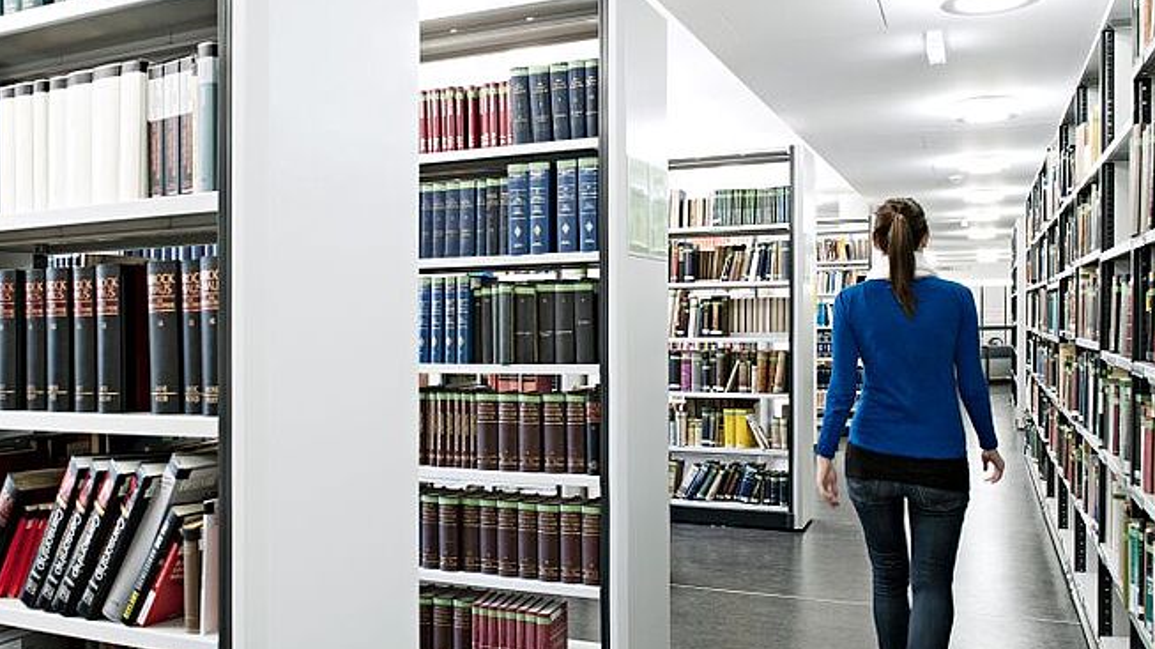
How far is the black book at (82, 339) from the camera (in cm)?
184.8
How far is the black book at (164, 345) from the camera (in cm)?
171.9
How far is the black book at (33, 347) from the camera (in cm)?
190.8
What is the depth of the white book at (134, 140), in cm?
177.6
